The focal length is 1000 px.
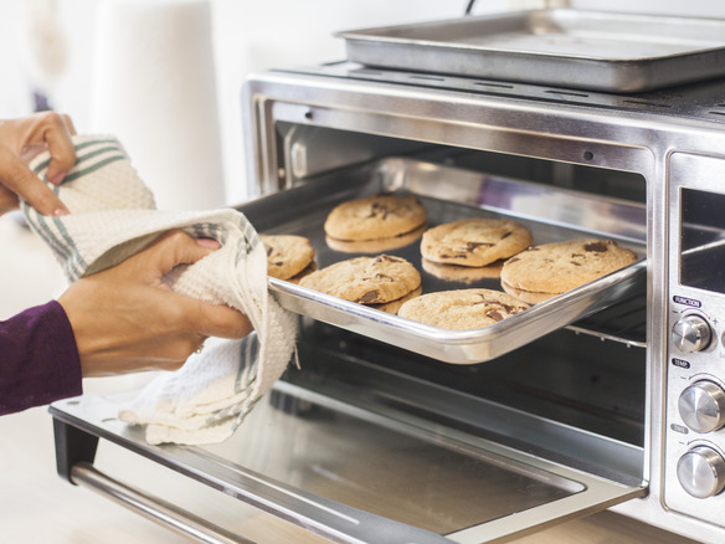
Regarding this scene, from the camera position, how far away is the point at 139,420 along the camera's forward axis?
33.0 inches

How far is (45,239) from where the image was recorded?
81 centimetres

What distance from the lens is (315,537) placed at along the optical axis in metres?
0.83

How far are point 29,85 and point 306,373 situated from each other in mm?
1240

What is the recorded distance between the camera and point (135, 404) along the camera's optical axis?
87 cm

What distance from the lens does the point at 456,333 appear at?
0.63m

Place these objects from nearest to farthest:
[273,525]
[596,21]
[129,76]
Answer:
[273,525] < [596,21] < [129,76]

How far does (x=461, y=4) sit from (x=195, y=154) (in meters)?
0.39

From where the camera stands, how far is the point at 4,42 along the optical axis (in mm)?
2244

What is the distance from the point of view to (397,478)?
0.79 meters

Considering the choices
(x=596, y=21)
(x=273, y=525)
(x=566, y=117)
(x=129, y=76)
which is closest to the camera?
(x=566, y=117)

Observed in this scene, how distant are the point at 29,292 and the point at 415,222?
0.68 meters

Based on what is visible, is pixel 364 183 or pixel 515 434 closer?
pixel 515 434

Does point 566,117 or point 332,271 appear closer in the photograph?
point 566,117

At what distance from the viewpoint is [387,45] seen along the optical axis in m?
0.91

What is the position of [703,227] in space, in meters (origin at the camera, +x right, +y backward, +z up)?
(0.23, -0.66, 0.03)

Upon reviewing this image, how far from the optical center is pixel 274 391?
0.94 metres

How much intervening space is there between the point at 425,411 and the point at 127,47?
64cm

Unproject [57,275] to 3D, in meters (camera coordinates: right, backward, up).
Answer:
(-0.45, -1.49, 0.00)

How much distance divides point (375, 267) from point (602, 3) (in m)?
0.50

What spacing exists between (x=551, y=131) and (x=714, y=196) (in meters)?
0.13

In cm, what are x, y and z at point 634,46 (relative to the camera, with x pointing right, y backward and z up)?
(26, -96, 22)
